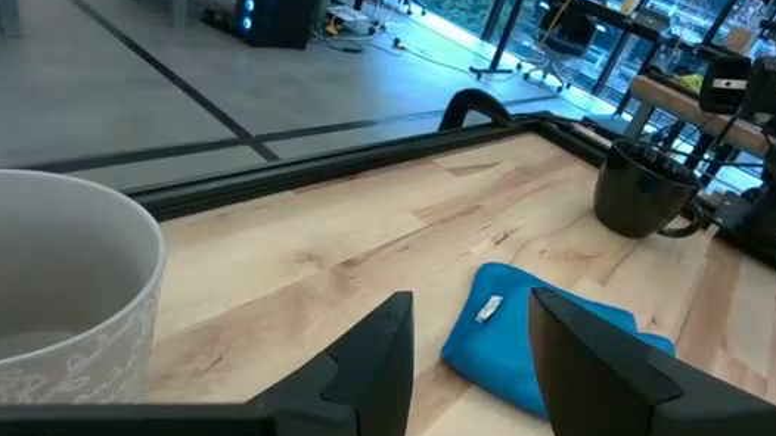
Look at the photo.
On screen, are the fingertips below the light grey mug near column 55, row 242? Yes.
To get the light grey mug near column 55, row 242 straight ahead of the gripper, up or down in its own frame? Down.
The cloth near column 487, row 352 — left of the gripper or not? No.
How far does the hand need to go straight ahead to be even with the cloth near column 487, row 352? Approx. 0.170 metres.
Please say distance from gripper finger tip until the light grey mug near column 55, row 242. Approx. 0.197 metres.
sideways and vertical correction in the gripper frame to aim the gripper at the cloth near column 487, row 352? Right by 0.030 metres, down by 0.129 metres.
